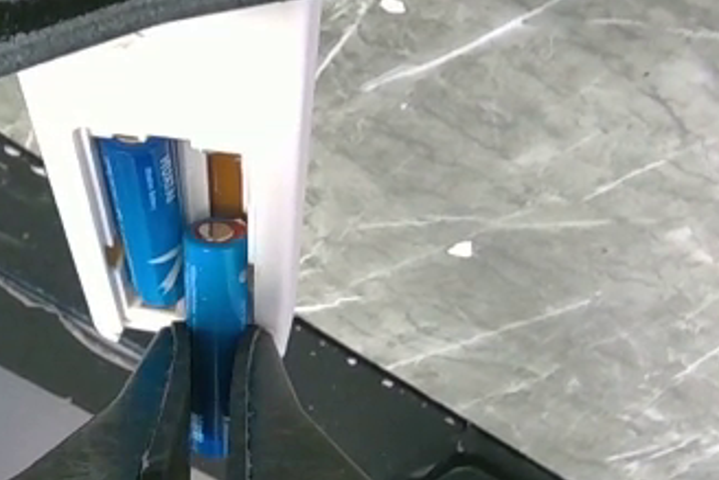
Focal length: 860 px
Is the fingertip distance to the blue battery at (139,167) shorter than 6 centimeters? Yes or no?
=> yes
